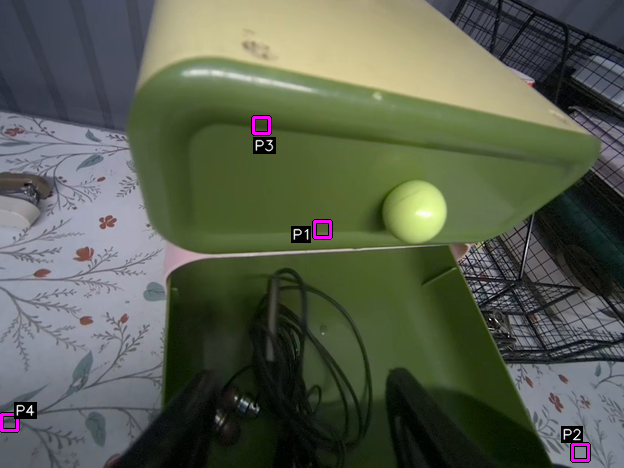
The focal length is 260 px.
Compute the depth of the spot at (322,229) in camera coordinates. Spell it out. Twelve centimetres.
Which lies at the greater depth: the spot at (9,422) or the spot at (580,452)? The spot at (580,452).
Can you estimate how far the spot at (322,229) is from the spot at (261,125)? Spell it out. Five centimetres.
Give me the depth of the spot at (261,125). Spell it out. Seven centimetres.
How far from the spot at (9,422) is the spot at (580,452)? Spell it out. Fifty centimetres.
